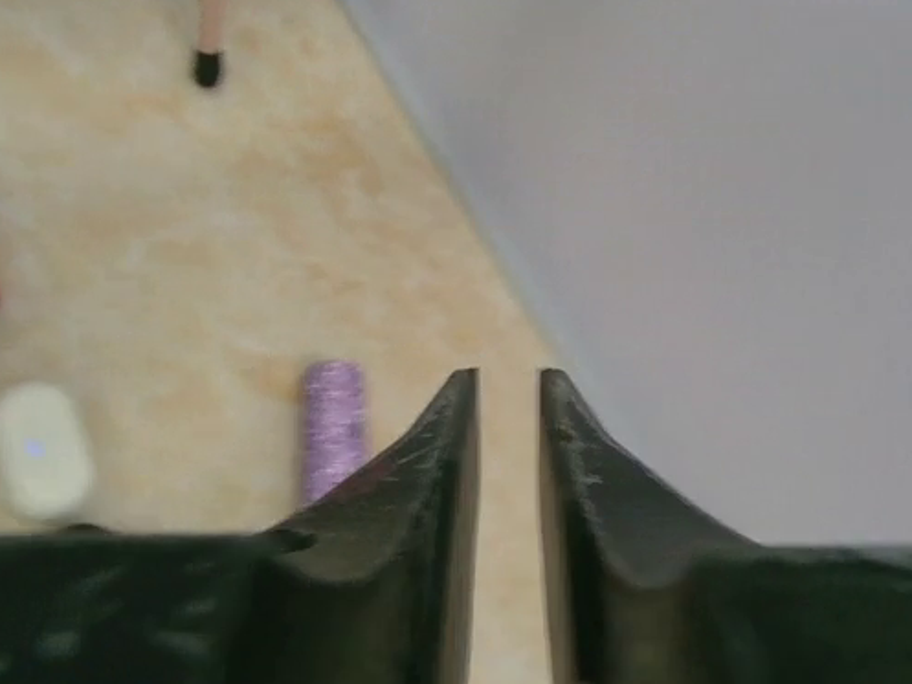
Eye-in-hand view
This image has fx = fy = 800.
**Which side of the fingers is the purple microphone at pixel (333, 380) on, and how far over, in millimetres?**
117 mm left

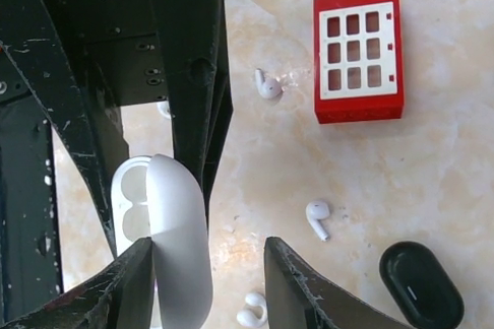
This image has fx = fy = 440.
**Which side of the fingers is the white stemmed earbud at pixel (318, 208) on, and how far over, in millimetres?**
79 mm right

